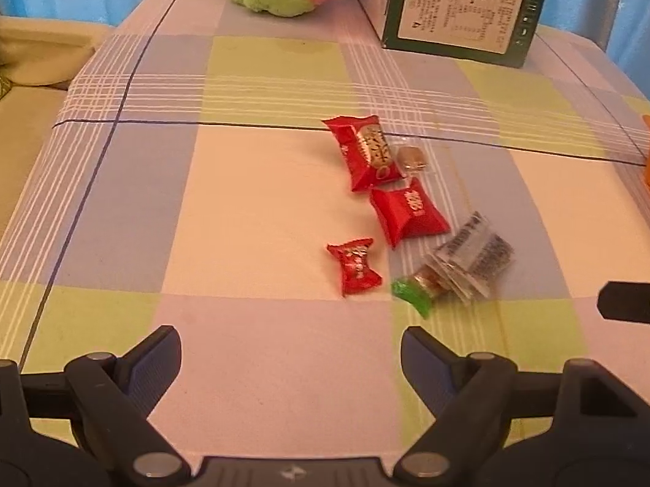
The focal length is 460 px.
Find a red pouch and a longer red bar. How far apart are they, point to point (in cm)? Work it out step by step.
Red pouch: at (407, 211), depth: about 30.3 cm
Longer red bar: at (365, 152), depth: about 33.9 cm
Gap in the image plane: about 5.0 cm
Depth gap = 33.9 - 30.3 = 3.6 cm
Total distance = sqrt(gap in the image plane^2 + depth gap^2) = sqrt(5.0^2 + 3.6^2) = 6.2 cm
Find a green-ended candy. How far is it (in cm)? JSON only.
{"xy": [418, 289], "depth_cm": 28.2}
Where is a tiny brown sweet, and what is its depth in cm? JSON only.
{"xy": [412, 157], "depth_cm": 37.2}
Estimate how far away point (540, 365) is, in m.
0.259
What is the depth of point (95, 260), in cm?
28.7
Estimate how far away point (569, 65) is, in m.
0.584
